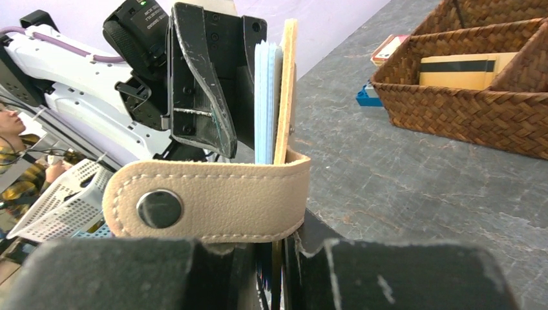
would 0.05 m of forward travel leave the gripper short of the basket seen at x=497, y=119
Reply YES or NO.
Answer: YES
Which side would I find the basket seen at x=497, y=119 on relative to my fingers, left or right?
Answer: Right
Q: lateral offset of the beige cover seen at x=244, y=198 from the end effector's fingertips. I need it in metres.
Answer: Left by 0.005 m
